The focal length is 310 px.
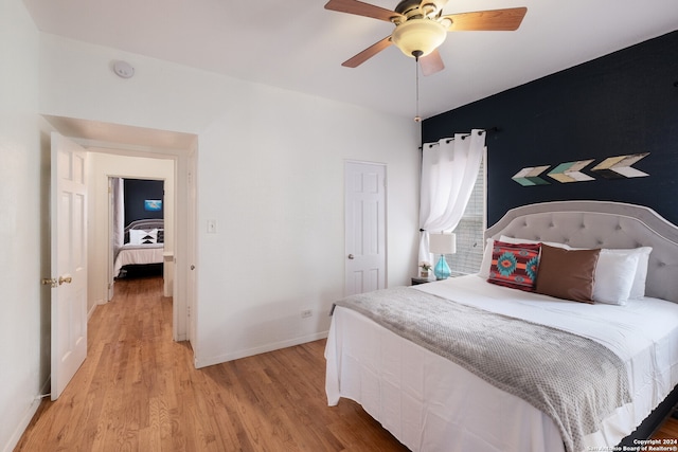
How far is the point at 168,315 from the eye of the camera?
435 cm

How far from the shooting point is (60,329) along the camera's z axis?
241 centimetres

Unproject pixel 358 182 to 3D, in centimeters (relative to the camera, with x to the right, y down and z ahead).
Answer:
(24, -53, 381)

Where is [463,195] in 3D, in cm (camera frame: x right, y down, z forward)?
(146, -36, 365)

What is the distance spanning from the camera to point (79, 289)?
2.83 meters

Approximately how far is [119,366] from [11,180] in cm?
185

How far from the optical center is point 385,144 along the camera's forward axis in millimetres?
3980

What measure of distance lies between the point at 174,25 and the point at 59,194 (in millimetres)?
1527

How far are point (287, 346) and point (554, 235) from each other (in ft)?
9.28

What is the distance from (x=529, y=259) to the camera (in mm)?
2561

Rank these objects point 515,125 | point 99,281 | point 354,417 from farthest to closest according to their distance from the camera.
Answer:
1. point 99,281
2. point 515,125
3. point 354,417

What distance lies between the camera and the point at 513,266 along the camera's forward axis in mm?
2637

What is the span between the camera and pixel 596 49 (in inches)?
98.5

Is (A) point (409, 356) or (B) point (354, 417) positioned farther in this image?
(B) point (354, 417)

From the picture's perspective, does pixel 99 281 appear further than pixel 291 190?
Yes

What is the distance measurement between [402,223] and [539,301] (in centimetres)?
208

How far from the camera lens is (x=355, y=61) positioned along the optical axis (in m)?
2.14

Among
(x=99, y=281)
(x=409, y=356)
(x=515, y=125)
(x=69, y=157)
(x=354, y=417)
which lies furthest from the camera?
(x=99, y=281)

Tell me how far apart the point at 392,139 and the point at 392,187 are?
2.07ft

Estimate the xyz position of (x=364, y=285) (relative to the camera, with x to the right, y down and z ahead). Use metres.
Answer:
(0.32, 0.73, 3.86)

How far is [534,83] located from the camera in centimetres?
306

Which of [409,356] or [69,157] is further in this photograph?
[69,157]

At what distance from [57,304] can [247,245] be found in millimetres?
1471
